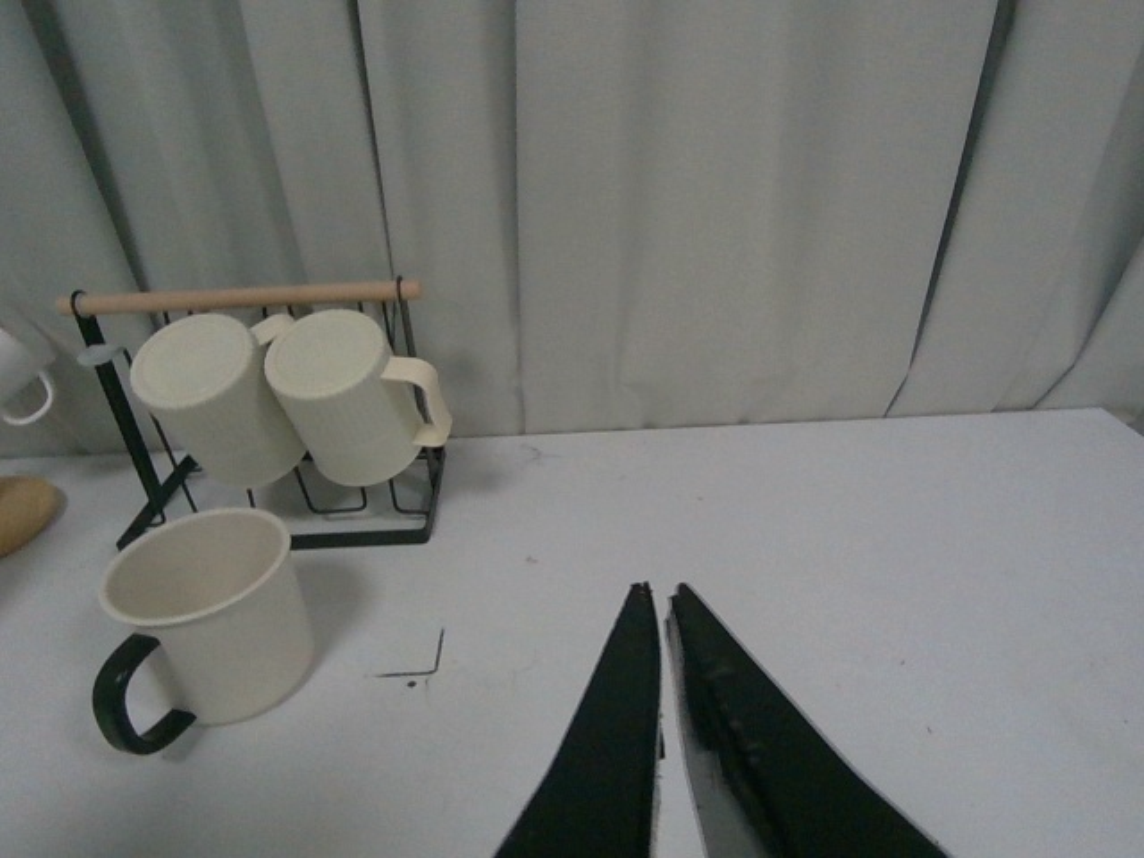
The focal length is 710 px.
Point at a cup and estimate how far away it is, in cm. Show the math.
Pixel: (204, 588)
Endpoints: (169, 525), (214, 724)
Size in the image = √((214 - 169)² + (724 - 525)²) = 204 px
Real size ≈ 11.3 cm
Depth = focal length × real size / size in the image = 710 × 11.3 / 204 = 39.3 cm
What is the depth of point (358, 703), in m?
0.403
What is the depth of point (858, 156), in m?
0.507
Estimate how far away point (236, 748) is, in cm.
37.9
